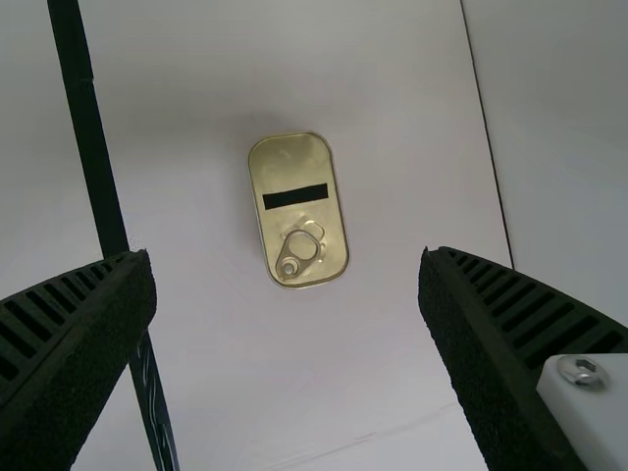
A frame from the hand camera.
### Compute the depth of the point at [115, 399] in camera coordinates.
27.2 cm

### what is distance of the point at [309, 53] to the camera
30.2 cm

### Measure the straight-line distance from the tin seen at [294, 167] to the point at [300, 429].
20.0 cm

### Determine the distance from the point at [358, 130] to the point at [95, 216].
20.7 cm

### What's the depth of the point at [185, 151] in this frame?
28.4 cm

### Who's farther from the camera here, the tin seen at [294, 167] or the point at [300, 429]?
the point at [300, 429]

